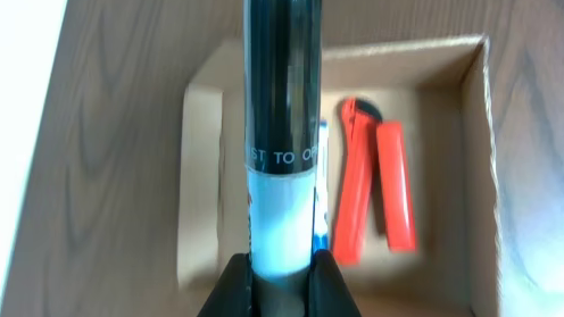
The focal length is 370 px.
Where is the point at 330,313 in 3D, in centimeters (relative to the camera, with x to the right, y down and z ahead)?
(0.8, 2.7, 6.6)

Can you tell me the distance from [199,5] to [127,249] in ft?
0.947

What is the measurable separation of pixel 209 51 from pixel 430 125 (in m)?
0.241

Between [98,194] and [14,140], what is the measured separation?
131mm

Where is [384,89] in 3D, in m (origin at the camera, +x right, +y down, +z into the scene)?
(0.093, -0.063, 0.333)

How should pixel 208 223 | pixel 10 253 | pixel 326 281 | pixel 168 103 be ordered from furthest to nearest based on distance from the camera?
pixel 10 253
pixel 168 103
pixel 208 223
pixel 326 281

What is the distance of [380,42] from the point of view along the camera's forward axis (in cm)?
34.4

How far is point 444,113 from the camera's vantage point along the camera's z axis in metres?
0.321

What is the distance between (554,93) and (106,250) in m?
0.468

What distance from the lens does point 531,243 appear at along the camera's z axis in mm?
295

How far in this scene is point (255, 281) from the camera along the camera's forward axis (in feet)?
0.276

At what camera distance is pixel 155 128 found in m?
0.417

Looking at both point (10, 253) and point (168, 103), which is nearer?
point (168, 103)

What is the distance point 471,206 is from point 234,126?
23.1 cm

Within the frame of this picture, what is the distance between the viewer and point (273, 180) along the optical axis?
0.247 ft

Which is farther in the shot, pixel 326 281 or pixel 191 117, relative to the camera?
pixel 191 117

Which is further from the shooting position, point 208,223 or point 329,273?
point 208,223

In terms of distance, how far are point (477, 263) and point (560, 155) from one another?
10.8cm

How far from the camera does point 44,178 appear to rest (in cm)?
46.3

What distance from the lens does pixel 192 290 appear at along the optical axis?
386 millimetres

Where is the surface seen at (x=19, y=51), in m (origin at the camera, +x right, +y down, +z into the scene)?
(-0.325, -0.133, 0.441)

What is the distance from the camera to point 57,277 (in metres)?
0.444

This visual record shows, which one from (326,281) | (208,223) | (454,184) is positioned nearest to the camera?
(326,281)
